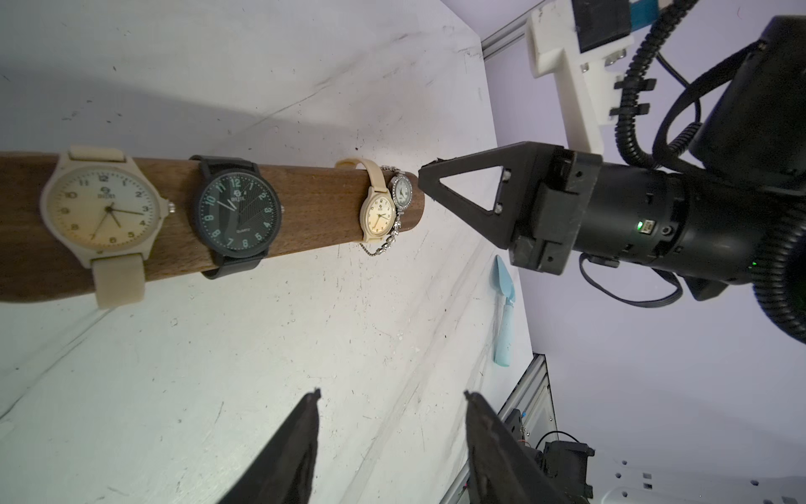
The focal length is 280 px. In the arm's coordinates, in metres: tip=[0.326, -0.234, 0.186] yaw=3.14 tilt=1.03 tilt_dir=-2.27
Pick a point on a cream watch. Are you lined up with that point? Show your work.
Cream watch: pixel (105, 211)
Where the gripper would land, going straight down: (228, 364)
Offset right in the image ≈ -0.078 m
Offset up in the image ≈ 0.063 m
Image right, in the arm's axes = (cos(yaw), sin(yaw)) = (cos(3.14), sin(3.14)) = (-1.000, 0.002)
Image up, in the arm's axes = (-sin(yaw), cos(yaw)) = (-0.002, -1.000)
Move = offset right * image right + offset up * image up = -0.078 * (-1.000, 0.002) + 0.063 * (-0.002, -1.000) = (0.078, -0.063) m
Goal = tip + move = (0.326, -0.234) + (0.078, -0.063) = (0.404, -0.297) m
Distance to move = sqrt(0.078^2 + (-0.063)^2) = 0.100 m
Lined up (within 0.02 m)? 0.100 >= 0.02, so no
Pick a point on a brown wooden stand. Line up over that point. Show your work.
Brown wooden stand: pixel (323, 195)
Where the gripper would land, going straight down: (228, 364)
Offset right in the image ≈ 0.014 m
Offset up in the image ≈ 0.101 m
Image right, in the arm's axes = (cos(yaw), sin(yaw)) = (cos(3.14), sin(3.14)) = (-1.000, 0.002)
Image up, in the arm's axes = (-sin(yaw), cos(yaw)) = (-0.002, -1.000)
Move = offset right * image right + offset up * image up = 0.014 * (-1.000, 0.002) + 0.101 * (-0.002, -1.000) = (-0.014, -0.101) m
Goal = tip + move = (0.326, -0.234) + (-0.014, -0.101) = (0.312, -0.335) m
Distance to move = sqrt((-0.014)^2 + (-0.101)^2) = 0.102 m
Lined up before moving (within 0.02 m)? 0.102 >= 0.02, so no
